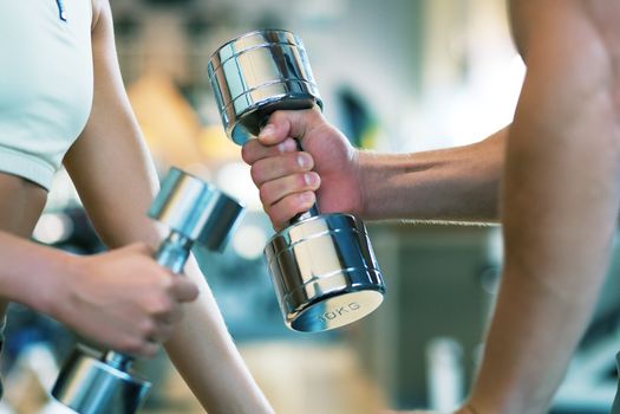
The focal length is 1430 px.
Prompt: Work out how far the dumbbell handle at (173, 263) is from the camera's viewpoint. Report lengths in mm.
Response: Approx. 1164 millimetres.

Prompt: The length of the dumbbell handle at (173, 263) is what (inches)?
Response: Approx. 4.7 inches.

